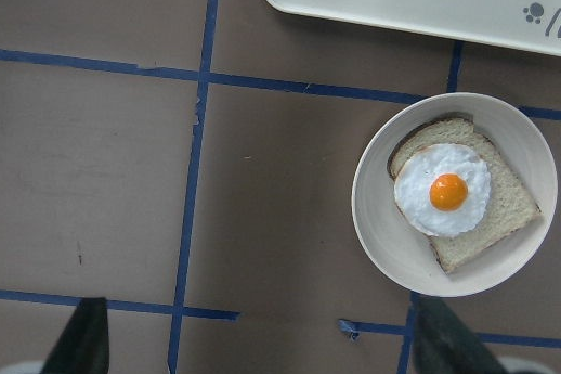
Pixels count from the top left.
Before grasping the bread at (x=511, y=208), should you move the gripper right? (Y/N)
Y
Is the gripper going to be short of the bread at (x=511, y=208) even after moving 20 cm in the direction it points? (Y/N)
Y
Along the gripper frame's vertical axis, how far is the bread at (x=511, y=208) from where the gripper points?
5.3 cm down
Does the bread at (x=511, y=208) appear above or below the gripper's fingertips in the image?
above
